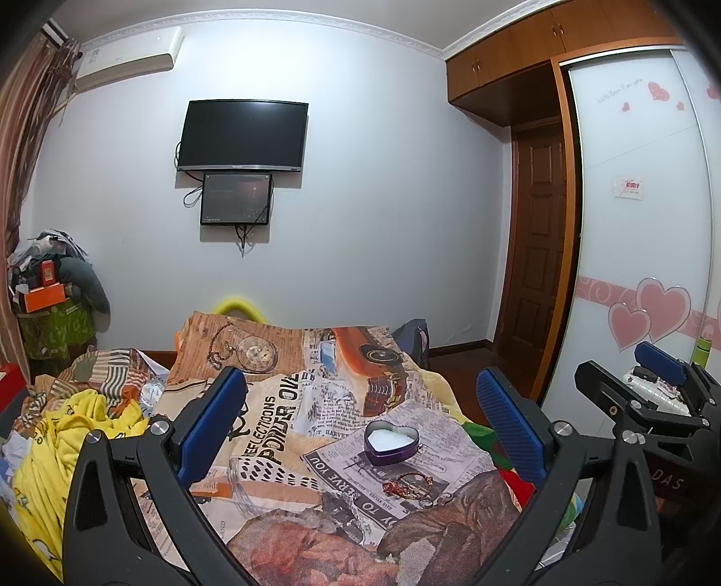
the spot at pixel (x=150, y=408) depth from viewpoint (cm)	53.9
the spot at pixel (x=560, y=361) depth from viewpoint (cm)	107.6
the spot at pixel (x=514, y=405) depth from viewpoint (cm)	8.0
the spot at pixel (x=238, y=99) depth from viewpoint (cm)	117.5
